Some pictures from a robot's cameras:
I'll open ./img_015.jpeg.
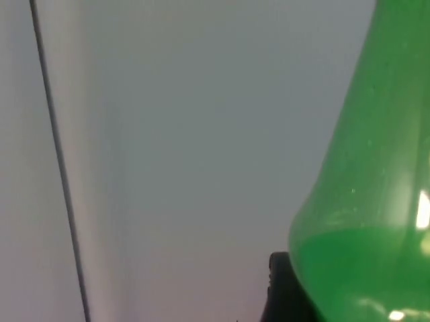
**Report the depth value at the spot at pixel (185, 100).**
Around 25.1 centimeters

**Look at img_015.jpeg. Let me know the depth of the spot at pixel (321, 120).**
Around 25.2 centimeters

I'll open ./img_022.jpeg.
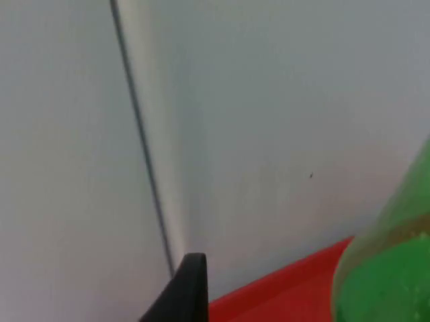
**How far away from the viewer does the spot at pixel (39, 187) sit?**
Around 18.7 centimeters

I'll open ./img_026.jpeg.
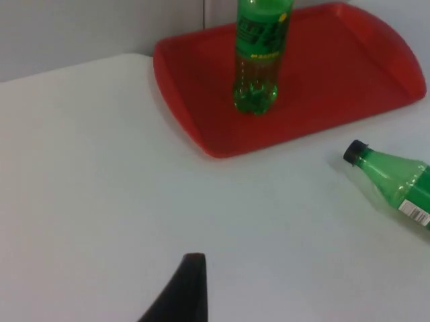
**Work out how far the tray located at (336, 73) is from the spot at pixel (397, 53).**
Around 10.2 centimeters

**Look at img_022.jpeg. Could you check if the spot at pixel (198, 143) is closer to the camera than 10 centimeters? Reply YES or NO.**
NO

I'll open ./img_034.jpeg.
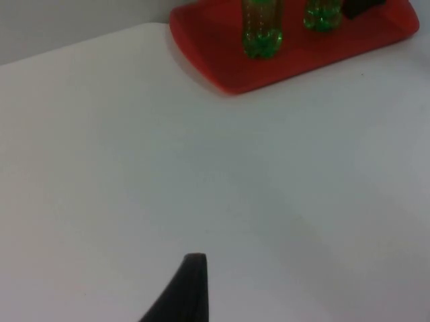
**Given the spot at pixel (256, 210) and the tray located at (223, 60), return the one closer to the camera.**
The spot at pixel (256, 210)

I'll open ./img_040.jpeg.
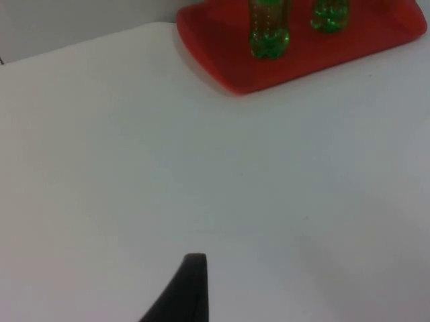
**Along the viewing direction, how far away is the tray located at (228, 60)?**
Around 65.1 centimeters

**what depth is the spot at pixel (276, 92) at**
Around 60.4 centimeters

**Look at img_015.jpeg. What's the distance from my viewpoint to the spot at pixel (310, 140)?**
Around 25.8 centimeters

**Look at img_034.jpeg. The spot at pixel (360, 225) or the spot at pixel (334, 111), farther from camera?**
The spot at pixel (334, 111)

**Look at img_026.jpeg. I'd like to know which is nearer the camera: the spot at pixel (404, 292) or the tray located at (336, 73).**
The spot at pixel (404, 292)

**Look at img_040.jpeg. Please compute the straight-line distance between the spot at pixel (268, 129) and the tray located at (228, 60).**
Around 15.9 centimeters

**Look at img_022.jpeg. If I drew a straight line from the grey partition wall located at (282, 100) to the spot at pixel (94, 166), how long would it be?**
Around 11.1 centimeters

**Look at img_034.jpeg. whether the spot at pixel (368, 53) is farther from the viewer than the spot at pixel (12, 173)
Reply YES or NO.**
YES

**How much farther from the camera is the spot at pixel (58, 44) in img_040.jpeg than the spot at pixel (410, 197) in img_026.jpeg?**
23.8 centimeters

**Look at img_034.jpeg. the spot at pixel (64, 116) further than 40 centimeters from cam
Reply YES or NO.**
YES

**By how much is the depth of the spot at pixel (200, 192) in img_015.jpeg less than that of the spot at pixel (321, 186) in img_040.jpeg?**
22.1 centimeters

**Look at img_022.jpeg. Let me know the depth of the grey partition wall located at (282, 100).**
Around 23.7 centimeters

